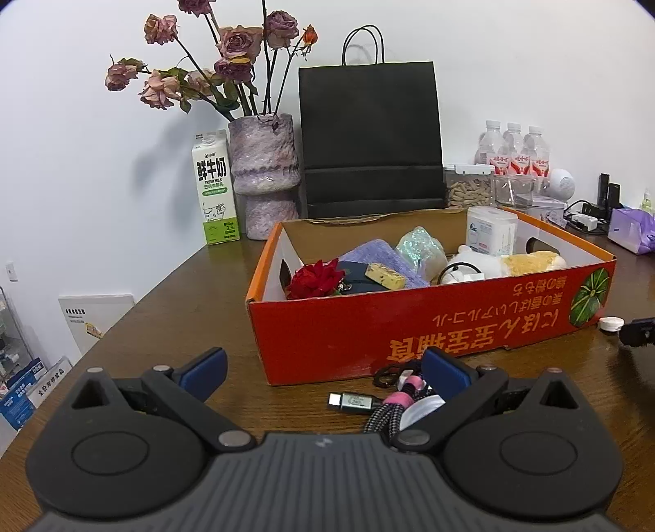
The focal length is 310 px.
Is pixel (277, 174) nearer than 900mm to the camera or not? yes
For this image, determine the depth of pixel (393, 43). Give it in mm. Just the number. 513
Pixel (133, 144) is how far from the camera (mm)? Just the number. 626
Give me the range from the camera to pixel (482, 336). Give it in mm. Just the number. 202
